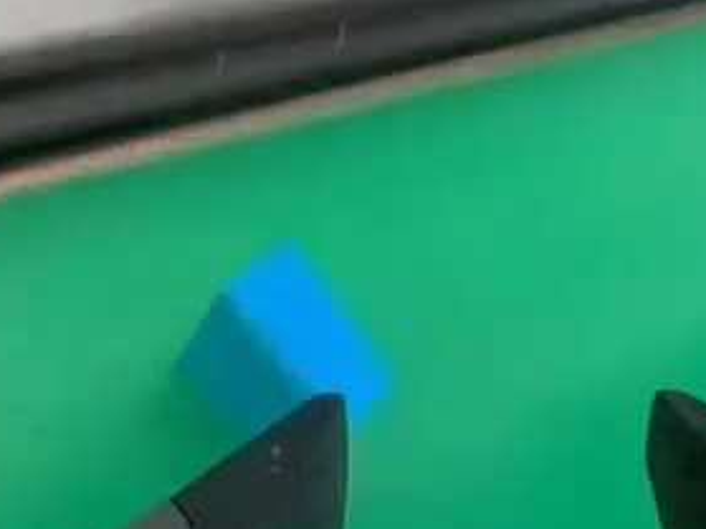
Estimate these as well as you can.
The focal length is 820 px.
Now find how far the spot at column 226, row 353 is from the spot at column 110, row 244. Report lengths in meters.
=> 0.047 meters
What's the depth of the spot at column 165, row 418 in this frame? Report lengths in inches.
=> 6.8 inches
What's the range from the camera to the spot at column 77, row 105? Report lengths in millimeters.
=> 181 millimeters
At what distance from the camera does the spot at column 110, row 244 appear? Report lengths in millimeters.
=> 183 millimeters
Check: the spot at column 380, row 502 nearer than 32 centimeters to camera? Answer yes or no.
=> yes
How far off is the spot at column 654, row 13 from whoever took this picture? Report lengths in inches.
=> 9.9 inches
